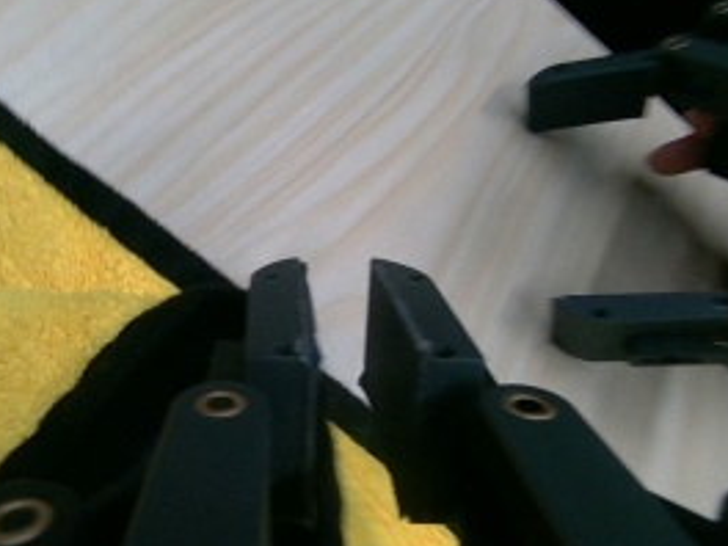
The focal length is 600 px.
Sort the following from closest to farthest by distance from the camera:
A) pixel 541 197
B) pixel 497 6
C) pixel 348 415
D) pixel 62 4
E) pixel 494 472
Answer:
pixel 494 472 < pixel 348 415 < pixel 62 4 < pixel 541 197 < pixel 497 6

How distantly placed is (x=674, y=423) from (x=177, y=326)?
0.540ft

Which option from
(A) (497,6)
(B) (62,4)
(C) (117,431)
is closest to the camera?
(C) (117,431)

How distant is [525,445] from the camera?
0.211ft

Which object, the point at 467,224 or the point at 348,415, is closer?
the point at 348,415

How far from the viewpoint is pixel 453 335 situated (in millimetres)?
84

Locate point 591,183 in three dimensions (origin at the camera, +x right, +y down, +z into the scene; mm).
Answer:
(85, -34, 241)

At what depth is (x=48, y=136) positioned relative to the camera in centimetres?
13.0

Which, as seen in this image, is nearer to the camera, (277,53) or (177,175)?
(177,175)

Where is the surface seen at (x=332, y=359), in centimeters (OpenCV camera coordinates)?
(-0.8, 2.1, 14.4)

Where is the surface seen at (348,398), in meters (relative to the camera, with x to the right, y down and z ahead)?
(-0.004, 0.027, 0.129)

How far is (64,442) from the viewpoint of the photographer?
8.3 cm

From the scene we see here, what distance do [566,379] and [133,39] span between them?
15.6 centimetres

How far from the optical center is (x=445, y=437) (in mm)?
79

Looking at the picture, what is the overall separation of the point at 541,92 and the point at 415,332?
0.165 metres

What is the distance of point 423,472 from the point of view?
80 millimetres

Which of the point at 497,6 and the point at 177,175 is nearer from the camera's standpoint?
the point at 177,175

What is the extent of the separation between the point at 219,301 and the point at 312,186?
0.057m

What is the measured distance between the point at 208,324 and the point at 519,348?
102 millimetres

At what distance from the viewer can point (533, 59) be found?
0.865 feet

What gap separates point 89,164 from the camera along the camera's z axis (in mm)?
133

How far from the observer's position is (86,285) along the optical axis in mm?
119

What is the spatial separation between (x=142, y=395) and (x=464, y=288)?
4.27 inches
